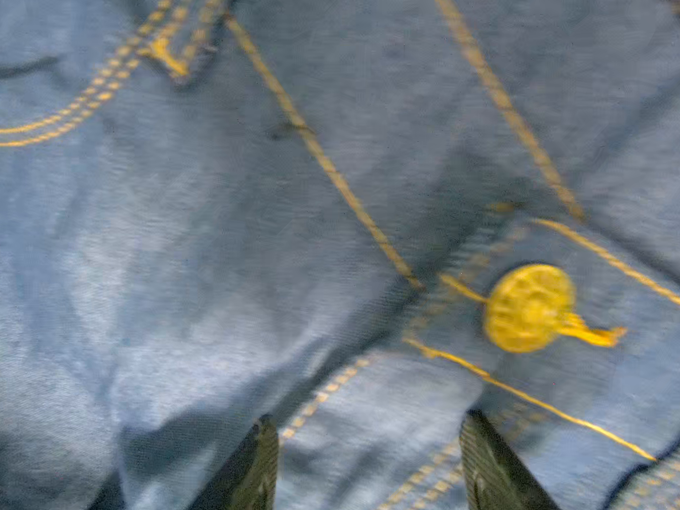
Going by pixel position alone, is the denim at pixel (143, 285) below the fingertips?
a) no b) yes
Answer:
a)
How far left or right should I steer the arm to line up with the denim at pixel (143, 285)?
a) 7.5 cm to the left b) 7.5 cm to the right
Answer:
a)
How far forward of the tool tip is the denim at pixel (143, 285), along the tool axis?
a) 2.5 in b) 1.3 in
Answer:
b)
